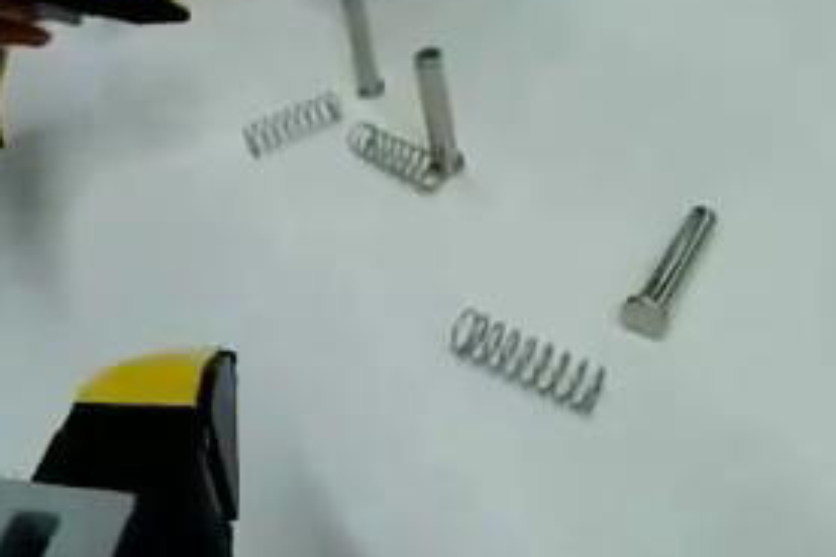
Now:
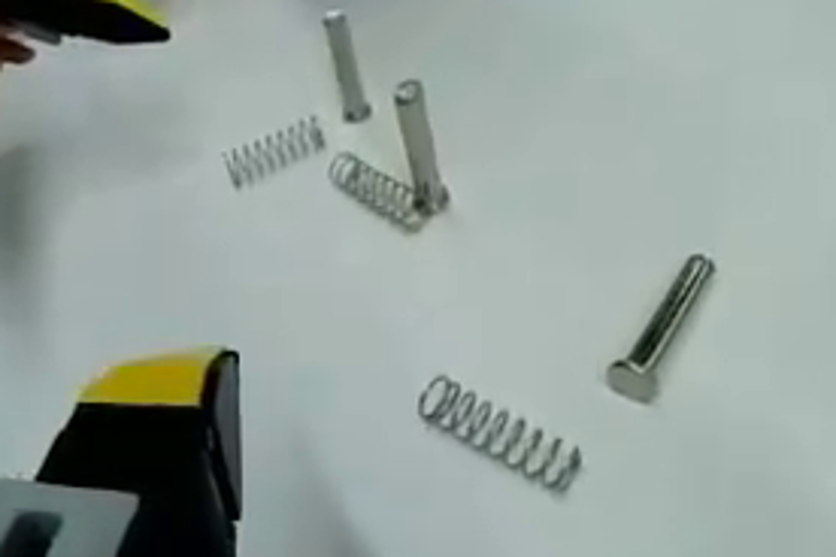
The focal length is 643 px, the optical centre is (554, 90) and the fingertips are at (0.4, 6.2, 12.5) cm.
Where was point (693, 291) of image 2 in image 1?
[696, 239]
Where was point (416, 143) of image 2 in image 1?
[434, 108]
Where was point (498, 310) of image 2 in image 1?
[515, 257]
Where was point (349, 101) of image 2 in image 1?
[364, 77]
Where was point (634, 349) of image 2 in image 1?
[645, 288]
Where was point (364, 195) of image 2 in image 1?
[382, 160]
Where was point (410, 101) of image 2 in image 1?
[429, 67]
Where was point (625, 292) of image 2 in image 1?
[631, 245]
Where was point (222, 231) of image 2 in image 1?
[242, 200]
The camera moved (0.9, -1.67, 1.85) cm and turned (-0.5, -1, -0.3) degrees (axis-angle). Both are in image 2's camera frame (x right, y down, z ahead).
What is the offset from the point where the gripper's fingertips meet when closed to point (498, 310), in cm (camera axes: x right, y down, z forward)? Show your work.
In image 1: (515, 257)
Lens distortion: too large to triangulate
Depth ≈ 22.2 cm
Right of the camera ≈ -2.0 cm
Down from the camera ≈ 7.9 cm
From the fingertips = (right, down, depth) - fingertips = (-2.0, 7.9, 22.2) - (0.4, 6.2, 12.5) = (-2.4, 1.7, 9.7) cm
Between the fingers? no
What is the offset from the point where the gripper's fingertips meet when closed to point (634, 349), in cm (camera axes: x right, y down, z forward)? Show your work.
In image 1: (645, 288)
Lens distortion: too large to triangulate
Depth ≈ 20.0 cm
Right of the camera ≈ 2.7 cm
Down from the camera ≈ 8.6 cm
From the fingertips = (right, down, depth) - fingertips = (2.7, 8.6, 20.0) - (0.4, 6.2, 12.5) = (2.3, 2.4, 7.5) cm
Between the fingers? no
